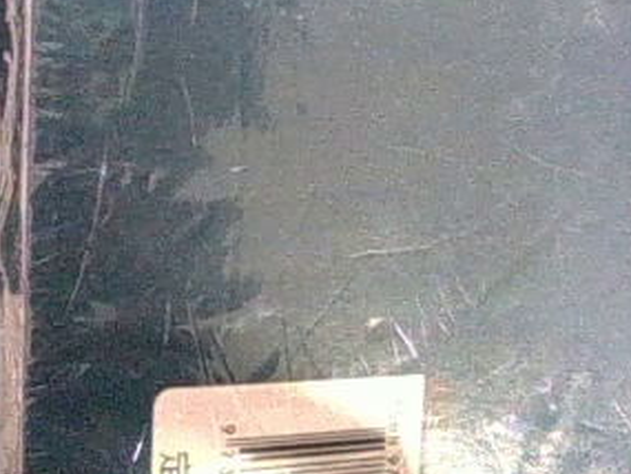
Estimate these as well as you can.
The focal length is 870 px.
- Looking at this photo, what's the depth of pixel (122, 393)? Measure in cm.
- It's roughly 8.5 centimetres from the lens.
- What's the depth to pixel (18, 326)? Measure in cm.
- 8.2 centimetres.
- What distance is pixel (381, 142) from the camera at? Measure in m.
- The depth is 0.098 metres.
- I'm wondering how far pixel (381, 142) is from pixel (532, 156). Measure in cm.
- I get 2.1 centimetres.
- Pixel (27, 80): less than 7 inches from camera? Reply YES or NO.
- YES
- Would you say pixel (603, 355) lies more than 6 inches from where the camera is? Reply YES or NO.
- NO
